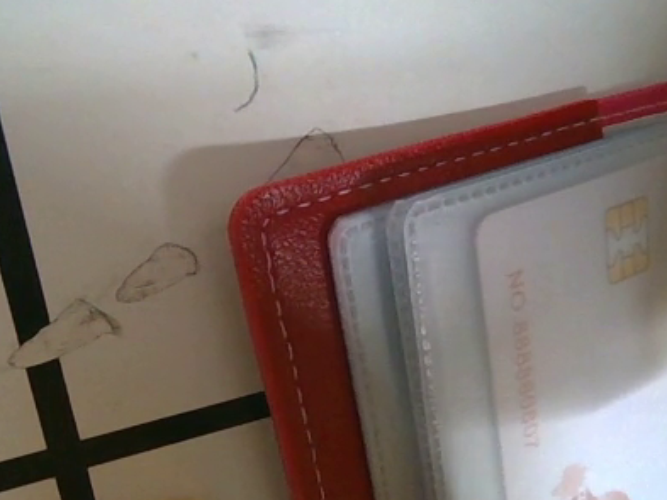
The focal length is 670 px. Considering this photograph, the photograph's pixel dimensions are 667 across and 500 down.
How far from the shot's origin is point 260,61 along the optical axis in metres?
0.082

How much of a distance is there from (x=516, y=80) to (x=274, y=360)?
0.170 feet

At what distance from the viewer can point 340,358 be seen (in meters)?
0.085

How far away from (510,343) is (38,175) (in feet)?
0.209

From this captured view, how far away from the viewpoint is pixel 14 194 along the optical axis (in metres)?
0.074

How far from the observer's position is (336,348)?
0.278 feet

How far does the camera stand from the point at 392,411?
0.089 metres

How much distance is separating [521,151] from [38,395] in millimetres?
70

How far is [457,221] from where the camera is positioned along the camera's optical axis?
8.6 centimetres

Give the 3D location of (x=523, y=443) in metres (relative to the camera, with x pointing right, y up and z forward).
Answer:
(0.028, -0.028, 0.097)

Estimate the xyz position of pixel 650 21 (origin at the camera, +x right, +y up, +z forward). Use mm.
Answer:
(48, 34, 103)

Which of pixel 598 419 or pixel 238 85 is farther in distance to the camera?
pixel 598 419

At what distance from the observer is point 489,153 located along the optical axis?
91 millimetres

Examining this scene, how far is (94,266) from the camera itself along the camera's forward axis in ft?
0.257

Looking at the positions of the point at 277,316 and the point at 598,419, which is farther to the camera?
the point at 598,419

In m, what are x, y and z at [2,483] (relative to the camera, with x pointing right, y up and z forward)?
(-0.040, -0.028, 0.078)

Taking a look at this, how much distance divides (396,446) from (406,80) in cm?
4.9

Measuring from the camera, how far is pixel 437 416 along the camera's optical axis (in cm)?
9.0

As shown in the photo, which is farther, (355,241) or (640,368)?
(640,368)

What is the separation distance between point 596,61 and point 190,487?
0.084m
